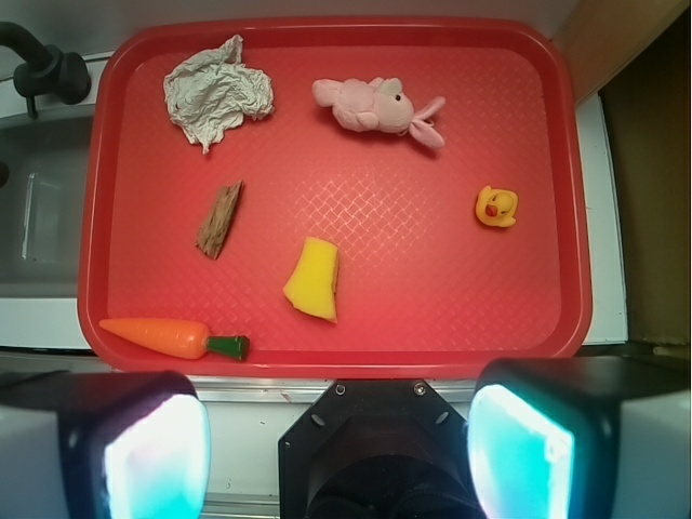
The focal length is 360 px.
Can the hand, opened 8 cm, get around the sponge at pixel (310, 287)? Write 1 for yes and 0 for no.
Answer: 1
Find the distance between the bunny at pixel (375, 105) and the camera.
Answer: 27.2 cm
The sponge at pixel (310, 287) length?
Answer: 5.8 cm
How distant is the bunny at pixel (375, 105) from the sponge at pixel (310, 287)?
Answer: 14.8 cm
